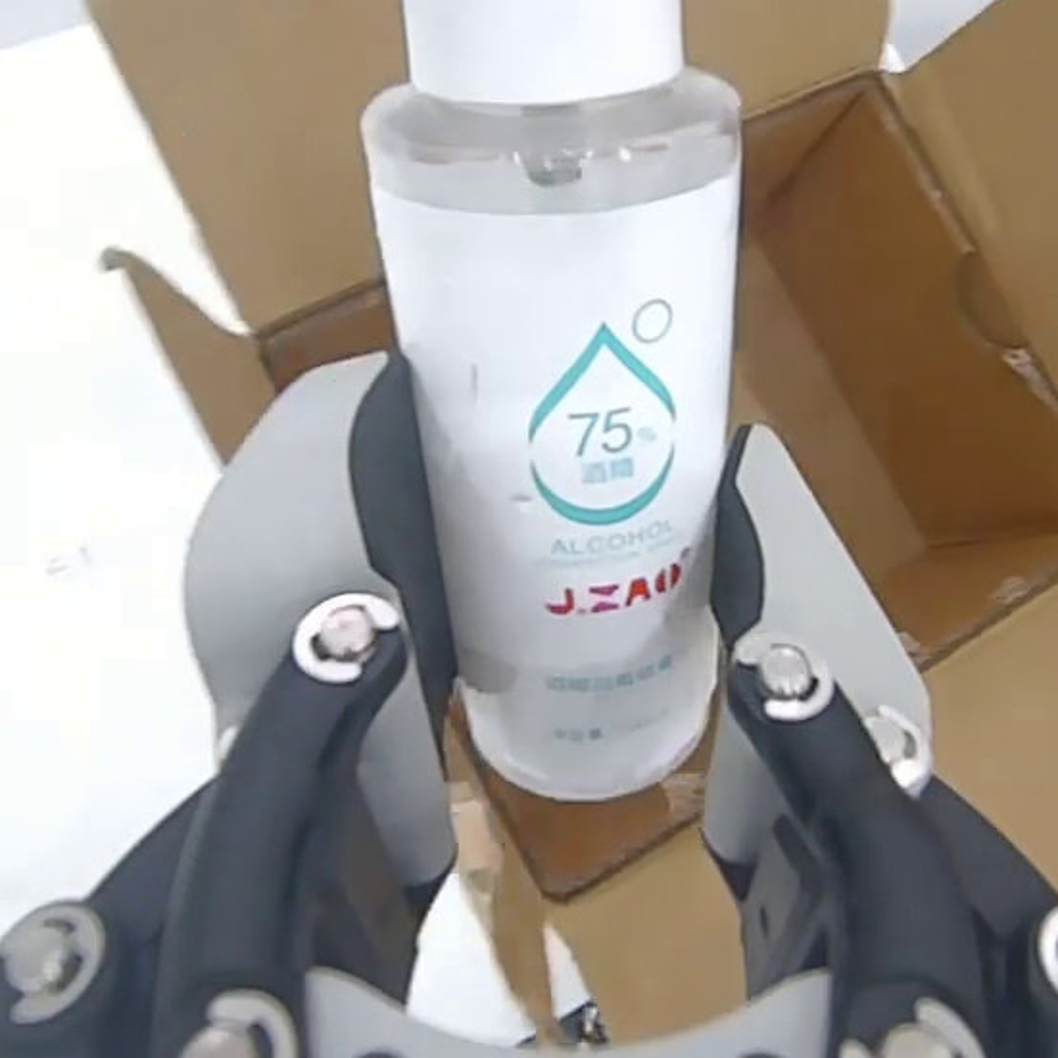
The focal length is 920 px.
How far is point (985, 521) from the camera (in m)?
0.48
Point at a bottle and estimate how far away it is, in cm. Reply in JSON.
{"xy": [557, 166], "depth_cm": 8.7}
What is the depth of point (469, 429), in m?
0.10
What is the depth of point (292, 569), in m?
0.09
